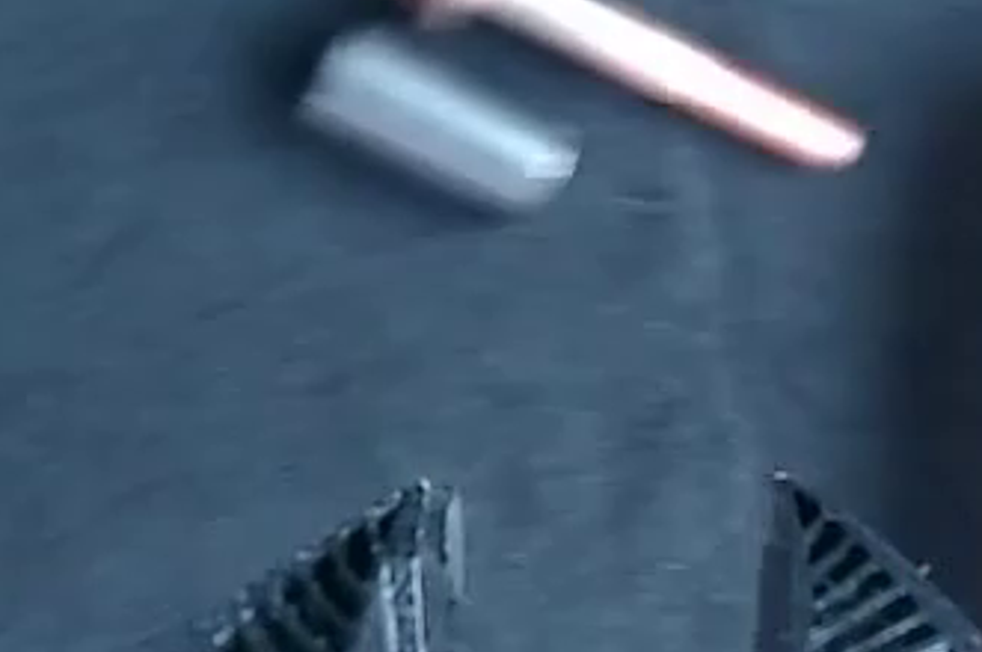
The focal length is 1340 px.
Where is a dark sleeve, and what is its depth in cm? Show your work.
Location: (440, 117)
Edges: (319, 59), (566, 182)
Size in pixels = √((566 − 319)² + (182 − 59)²) = 276 px
Real size ≈ 4.0 cm
Depth = focal length × real size ÷ size in pixels = 1340 × 4.0 ÷ 276 = 19.4 cm
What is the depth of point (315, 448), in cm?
21.8
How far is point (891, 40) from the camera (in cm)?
22.7
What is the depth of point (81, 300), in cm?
20.6
